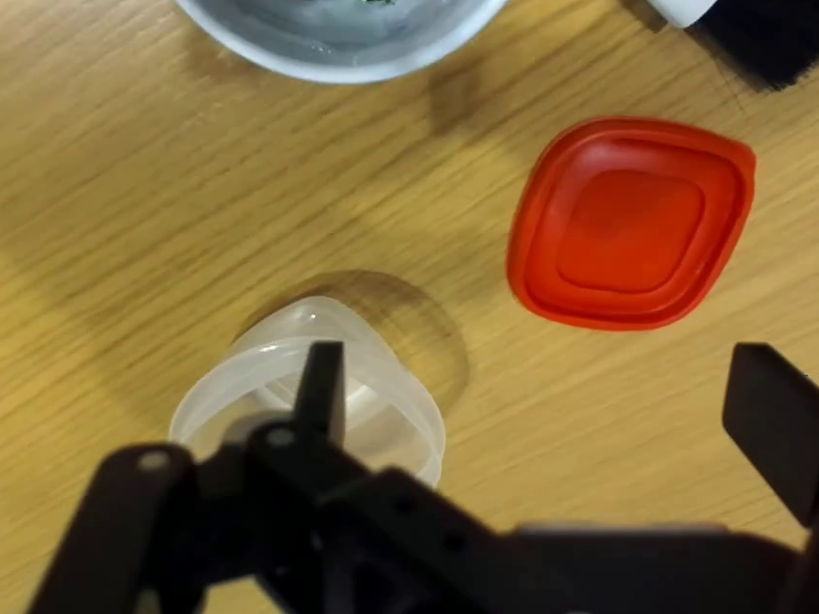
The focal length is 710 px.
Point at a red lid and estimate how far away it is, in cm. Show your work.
Position in the image: (638, 191)
Edges: (603, 327), (655, 121)
Apparent size = √((655 − 603)² + (327 − 121)²) = 212 px
Real size ≈ 11.1 cm
Distance = focal length × real size / apparent size = 710 × 11.1 / 212 = 37.2 cm
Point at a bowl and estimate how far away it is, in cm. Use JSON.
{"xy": [333, 39], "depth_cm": 23.5}
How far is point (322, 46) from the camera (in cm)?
22.6
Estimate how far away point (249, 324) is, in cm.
37.1
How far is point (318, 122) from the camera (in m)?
0.315
